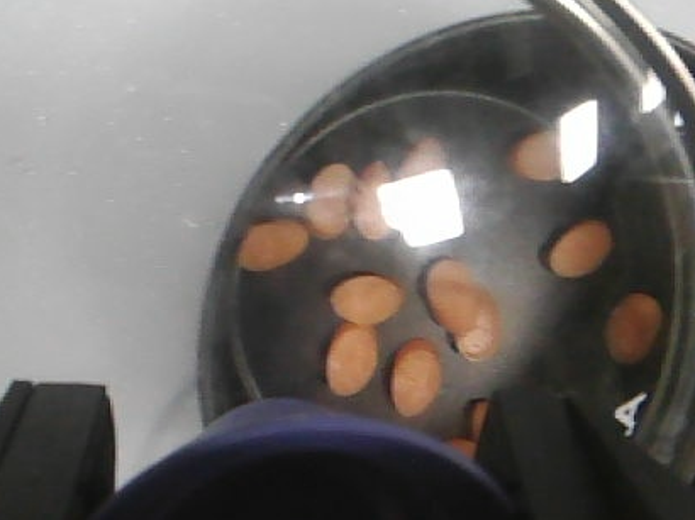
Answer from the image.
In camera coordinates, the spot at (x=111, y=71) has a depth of 27.4 centimetres.
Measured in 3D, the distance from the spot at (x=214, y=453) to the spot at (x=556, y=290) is 23.2 centimetres.
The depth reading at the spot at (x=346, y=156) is 28.3 centimetres.
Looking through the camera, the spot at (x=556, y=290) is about 30.3 centimetres away.
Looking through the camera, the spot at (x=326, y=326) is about 28.9 centimetres away.
